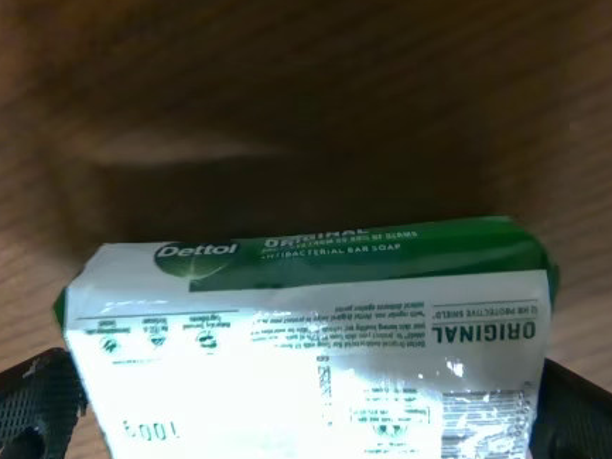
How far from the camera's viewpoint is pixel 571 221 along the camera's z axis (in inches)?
3.93

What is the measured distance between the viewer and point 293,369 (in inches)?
3.25

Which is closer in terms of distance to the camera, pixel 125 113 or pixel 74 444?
pixel 125 113

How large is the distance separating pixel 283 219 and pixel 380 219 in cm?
2.1

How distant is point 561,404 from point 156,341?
2.86 inches

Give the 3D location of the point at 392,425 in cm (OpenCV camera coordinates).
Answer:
(1.6, 3.7, 8.7)

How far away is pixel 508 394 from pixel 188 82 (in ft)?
0.28

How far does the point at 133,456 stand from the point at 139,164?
0.06 meters

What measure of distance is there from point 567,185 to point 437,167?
2.8cm

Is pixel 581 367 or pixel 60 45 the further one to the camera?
pixel 581 367

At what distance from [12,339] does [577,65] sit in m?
0.14

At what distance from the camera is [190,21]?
0.280ft

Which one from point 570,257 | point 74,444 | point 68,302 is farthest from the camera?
point 74,444

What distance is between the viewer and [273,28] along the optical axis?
0.09 meters

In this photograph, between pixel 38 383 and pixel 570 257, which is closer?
pixel 38 383

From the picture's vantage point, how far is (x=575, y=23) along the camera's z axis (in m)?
0.08

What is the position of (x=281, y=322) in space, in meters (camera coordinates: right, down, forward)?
(-0.004, 0.016, 0.079)

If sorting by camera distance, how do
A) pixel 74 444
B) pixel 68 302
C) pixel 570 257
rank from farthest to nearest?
pixel 74 444 → pixel 570 257 → pixel 68 302

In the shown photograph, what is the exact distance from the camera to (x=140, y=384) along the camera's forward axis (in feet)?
0.28

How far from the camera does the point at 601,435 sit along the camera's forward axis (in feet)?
0.24

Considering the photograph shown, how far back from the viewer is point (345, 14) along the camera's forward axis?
0.08 m

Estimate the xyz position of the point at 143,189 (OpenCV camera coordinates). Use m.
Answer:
(-0.036, -0.009, 0.100)

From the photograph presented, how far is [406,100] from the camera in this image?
9.0 centimetres
